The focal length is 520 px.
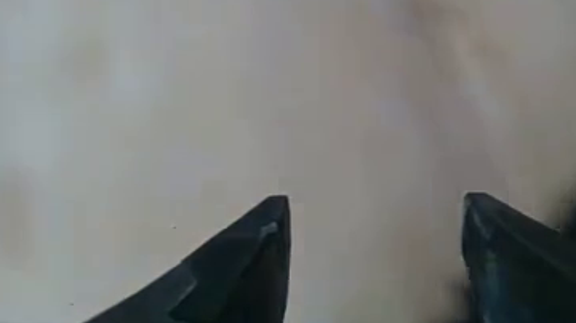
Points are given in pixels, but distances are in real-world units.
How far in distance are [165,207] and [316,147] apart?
0.185 feet

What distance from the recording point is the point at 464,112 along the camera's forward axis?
6.01 inches

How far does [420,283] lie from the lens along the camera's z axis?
0.483ft

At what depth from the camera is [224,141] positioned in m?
0.18

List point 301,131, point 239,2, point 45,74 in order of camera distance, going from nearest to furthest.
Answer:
point 301,131 < point 239,2 < point 45,74

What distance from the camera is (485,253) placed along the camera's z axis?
0.306 feet

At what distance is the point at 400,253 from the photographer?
0.495 feet

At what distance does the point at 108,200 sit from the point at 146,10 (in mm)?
75

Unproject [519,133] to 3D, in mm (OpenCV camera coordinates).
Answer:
(67, -8, 146)

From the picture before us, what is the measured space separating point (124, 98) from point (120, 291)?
0.230ft

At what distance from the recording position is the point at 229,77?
185mm

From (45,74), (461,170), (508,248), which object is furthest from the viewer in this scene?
(45,74)

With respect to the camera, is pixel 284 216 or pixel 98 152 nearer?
pixel 284 216

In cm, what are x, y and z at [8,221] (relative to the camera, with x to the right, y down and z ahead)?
(-10.5, 2.2, 20.5)

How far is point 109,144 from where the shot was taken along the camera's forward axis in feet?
0.65

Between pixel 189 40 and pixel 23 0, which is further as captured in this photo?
pixel 23 0

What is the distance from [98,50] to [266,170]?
0.298ft

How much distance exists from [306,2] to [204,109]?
2.07 inches

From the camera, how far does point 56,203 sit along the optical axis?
0.20 m

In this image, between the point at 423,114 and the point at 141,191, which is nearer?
the point at 423,114

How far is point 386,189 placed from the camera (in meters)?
0.16

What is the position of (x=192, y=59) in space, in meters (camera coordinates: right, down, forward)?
(-0.035, -0.038, 0.192)
